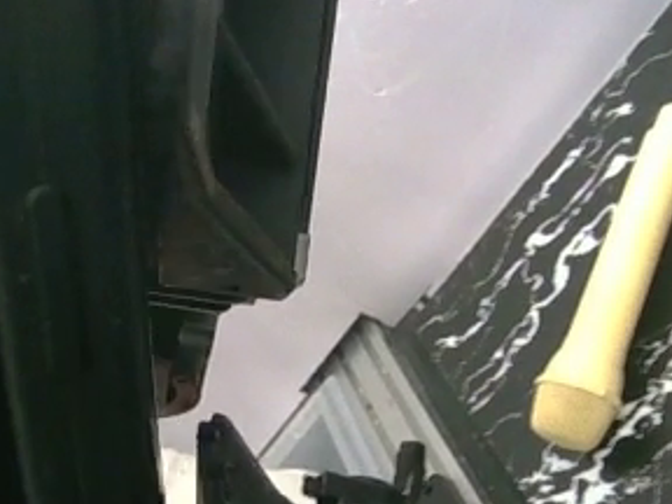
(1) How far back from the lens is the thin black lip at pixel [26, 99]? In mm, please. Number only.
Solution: 70
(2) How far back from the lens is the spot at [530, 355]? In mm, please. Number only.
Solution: 671
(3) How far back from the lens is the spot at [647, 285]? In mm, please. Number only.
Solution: 602
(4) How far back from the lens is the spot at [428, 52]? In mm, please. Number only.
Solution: 753
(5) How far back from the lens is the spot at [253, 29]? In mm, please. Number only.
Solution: 157
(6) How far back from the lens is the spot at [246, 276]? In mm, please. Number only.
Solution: 128
